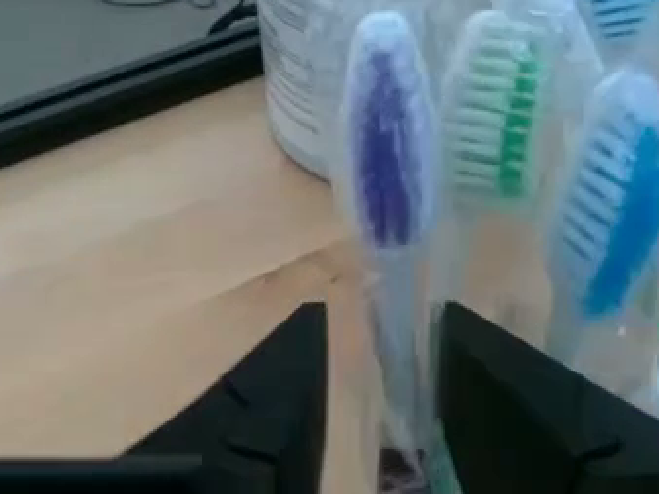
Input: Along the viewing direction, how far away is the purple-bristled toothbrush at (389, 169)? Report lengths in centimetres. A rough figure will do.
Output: 10 centimetres
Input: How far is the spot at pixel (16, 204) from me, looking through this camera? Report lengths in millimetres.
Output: 276 millimetres
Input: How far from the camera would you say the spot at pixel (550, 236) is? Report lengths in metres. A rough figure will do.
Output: 0.10 metres
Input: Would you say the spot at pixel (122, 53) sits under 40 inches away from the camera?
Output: no
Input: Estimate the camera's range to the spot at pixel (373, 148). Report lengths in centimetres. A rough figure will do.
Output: 9 centimetres
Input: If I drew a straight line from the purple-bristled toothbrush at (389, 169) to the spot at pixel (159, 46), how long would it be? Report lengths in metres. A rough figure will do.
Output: 1.73 metres
